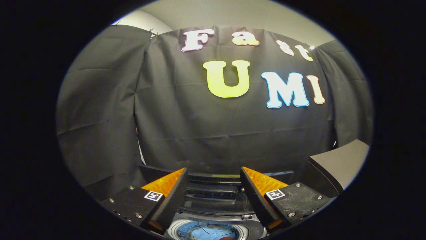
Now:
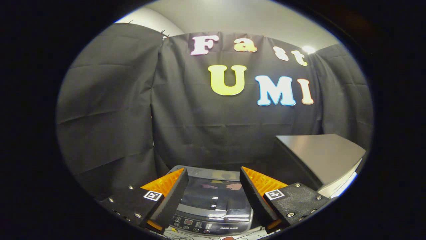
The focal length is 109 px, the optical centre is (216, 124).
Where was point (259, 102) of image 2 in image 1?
[268, 105]
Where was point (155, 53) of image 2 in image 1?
[140, 53]
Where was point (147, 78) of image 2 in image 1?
[130, 82]
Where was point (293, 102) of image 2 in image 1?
[307, 102]
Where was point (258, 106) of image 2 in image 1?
[268, 109]
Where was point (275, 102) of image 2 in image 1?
[287, 104]
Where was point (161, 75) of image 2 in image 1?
[146, 78]
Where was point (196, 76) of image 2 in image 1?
[188, 75]
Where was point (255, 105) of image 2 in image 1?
[264, 108]
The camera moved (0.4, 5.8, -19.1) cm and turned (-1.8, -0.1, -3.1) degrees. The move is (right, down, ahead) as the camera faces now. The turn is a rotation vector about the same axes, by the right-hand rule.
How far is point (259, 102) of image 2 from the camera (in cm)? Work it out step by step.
In image 1: (268, 105)
Lens distortion: too large to triangulate
Estimated depth ≈ 87.4 cm
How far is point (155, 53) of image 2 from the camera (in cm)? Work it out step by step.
In image 1: (140, 53)
Lens distortion: too large to triangulate
Estimated depth ≈ 71.8 cm
